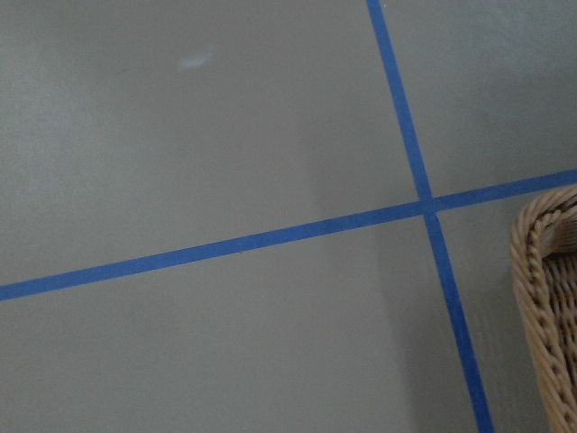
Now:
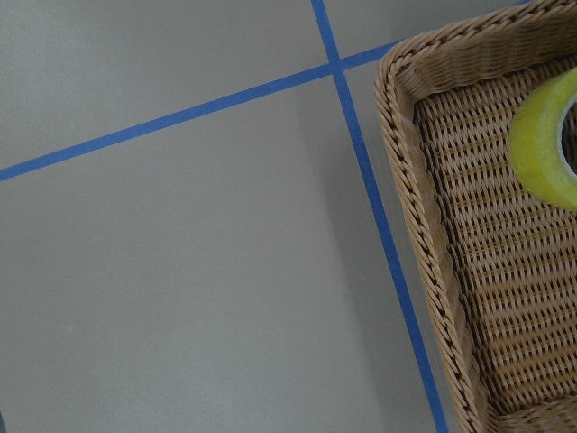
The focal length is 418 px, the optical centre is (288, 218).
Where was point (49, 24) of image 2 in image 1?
[69, 116]
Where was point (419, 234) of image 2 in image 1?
out of view
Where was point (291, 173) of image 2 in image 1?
[365, 337]
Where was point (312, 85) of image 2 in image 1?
[397, 225]
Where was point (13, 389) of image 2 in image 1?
out of view
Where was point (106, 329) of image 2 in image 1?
out of view
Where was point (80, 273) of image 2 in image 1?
out of view
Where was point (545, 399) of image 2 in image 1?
out of view
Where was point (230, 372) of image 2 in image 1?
out of view
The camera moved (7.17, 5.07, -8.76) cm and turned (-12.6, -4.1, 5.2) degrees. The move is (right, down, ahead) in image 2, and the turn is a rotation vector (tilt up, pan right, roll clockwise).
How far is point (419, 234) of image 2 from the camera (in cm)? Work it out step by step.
In image 1: out of view, so can't triangulate
Depth by eye ≈ 29.2 cm
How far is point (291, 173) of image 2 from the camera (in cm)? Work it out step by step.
In image 1: (365, 337)
Lens distortion: small
Corrected for the turn = (365, 337) rotated by (12.6, 4.1, -5.2) degrees = (399, 235)
Parallax in x = 399 - 291 = 108 px
Pixels from centre = 399 - 288 = 111 px
Depth = (focal length · move right - pixels from centre · move ahead) / parallax = (418 · 7.17 - 111 · (-8.76)) / 108 = (2997.06 - (-972.36)) / 108 = 3969.42 / 108 = 36.8 cm
